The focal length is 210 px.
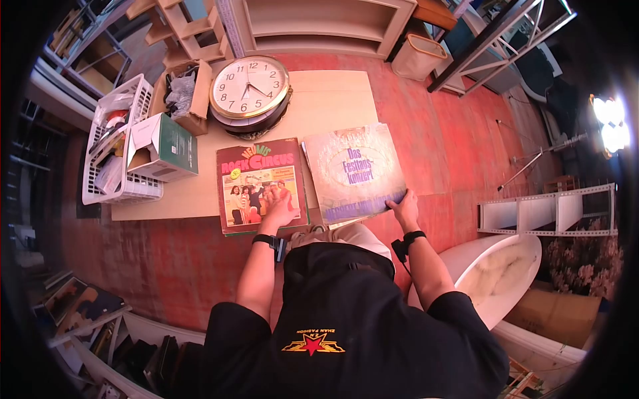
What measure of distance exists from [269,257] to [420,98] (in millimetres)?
1849

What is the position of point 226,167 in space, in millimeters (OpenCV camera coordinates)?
(-338, -96, 691)

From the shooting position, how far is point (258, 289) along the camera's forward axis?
1.272 feet

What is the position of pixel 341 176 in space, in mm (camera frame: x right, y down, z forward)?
(75, -55, 682)

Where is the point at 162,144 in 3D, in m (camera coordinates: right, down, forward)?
(-0.441, -0.138, 0.440)

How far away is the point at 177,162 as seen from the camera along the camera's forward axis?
0.53 m

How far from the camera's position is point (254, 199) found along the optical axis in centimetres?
68.8

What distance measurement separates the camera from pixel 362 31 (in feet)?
4.26

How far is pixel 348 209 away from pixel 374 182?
130 mm

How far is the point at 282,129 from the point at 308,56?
4.221ft

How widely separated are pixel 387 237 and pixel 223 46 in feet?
6.56

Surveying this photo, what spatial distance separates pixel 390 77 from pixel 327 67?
0.58m

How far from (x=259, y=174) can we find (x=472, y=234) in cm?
190.2

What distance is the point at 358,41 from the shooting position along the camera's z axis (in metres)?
1.45

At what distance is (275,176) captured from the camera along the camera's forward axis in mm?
703

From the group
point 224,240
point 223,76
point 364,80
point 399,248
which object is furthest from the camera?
point 224,240

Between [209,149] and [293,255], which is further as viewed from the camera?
[209,149]

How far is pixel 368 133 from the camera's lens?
2.310ft

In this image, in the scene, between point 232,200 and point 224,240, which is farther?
point 224,240

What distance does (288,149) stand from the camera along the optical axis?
71.7 centimetres

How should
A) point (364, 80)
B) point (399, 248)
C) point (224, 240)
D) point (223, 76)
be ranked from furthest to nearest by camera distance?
1. point (224, 240)
2. point (364, 80)
3. point (223, 76)
4. point (399, 248)

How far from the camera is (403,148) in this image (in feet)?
5.17
